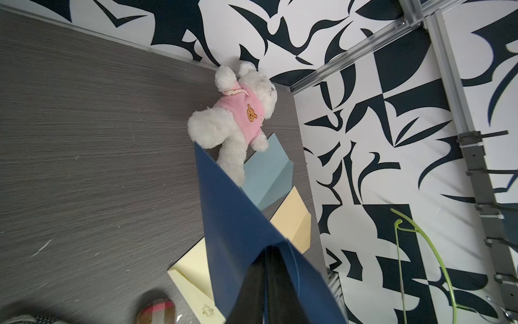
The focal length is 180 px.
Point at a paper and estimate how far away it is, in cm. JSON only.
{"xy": [268, 166], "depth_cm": 57.6}
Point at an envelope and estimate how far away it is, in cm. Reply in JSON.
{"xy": [187, 272], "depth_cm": 36.6}
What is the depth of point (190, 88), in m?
0.448
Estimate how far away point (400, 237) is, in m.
0.563
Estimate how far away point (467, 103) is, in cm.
44.5
